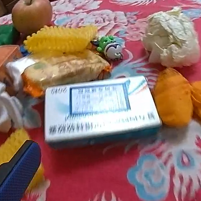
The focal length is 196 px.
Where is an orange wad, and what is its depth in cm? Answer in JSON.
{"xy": [185, 103], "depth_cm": 15.1}
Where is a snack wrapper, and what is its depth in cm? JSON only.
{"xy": [62, 68], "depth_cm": 18.0}
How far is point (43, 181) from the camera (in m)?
0.145
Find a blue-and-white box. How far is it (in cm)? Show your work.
Location: (100, 110)
Edge pixels: (44, 119), (154, 104)
Apparent size = sqrt((154 - 44)^2 + (119 - 104)^2) = 111 px
Real size ≈ 8.9 cm
Depth = focal length * real size / apparent size = 196 * 8.9 / 111 = 15.7 cm
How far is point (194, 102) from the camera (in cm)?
15.7
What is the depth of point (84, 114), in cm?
14.7
